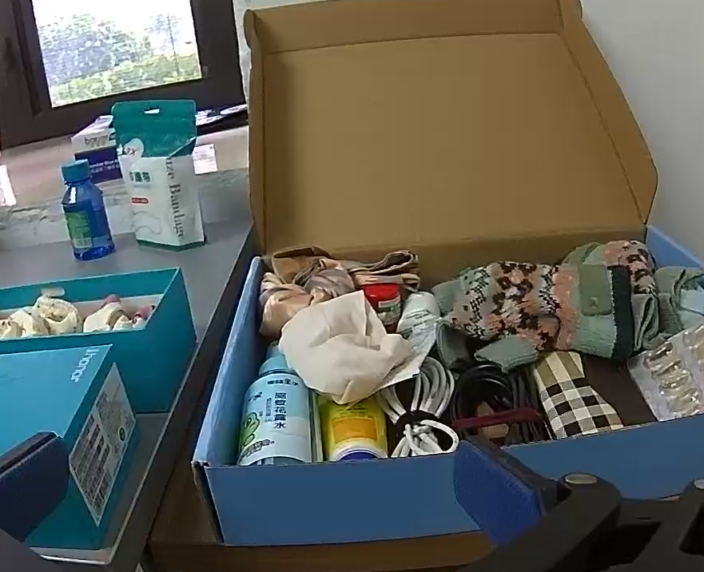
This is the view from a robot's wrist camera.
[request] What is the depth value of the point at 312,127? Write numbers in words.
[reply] Five hundred nineteen millimetres.
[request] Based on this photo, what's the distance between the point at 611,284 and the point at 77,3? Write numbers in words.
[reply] One thousand five hundred forty-three millimetres.
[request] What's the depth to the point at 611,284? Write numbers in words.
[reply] Three hundred sixty-four millimetres.
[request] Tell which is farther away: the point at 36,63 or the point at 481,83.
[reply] The point at 36,63.
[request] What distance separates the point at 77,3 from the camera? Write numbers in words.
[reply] One thousand three hundred fifty-six millimetres.
